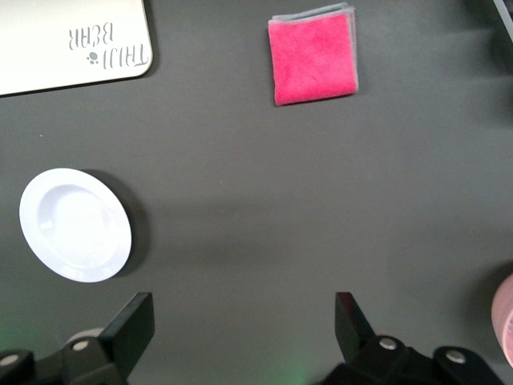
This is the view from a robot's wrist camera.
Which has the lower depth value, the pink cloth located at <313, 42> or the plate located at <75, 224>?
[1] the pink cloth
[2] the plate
1
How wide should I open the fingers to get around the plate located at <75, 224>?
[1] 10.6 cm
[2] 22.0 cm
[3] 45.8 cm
2
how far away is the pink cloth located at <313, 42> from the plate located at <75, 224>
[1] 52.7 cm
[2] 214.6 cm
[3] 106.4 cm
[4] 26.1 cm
1
